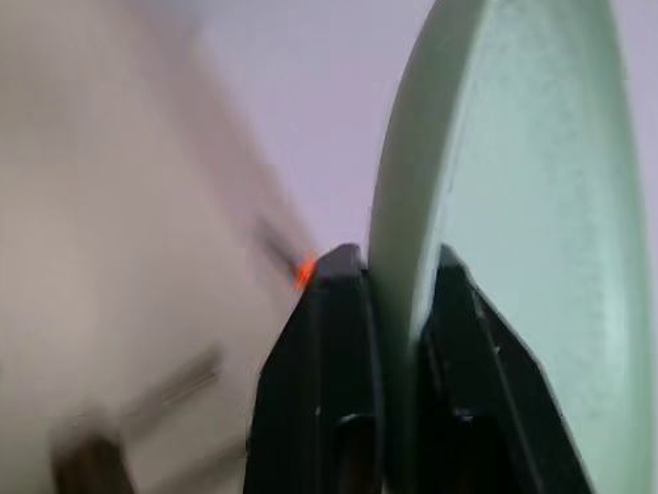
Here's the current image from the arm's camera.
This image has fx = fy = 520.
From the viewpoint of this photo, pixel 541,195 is 17.6 cm away.
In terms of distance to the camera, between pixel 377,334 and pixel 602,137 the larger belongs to pixel 602,137.
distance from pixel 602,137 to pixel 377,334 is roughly 16.9 cm
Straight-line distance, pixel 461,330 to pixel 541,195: 12.5 cm.
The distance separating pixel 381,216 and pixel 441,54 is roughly 2.5 cm.
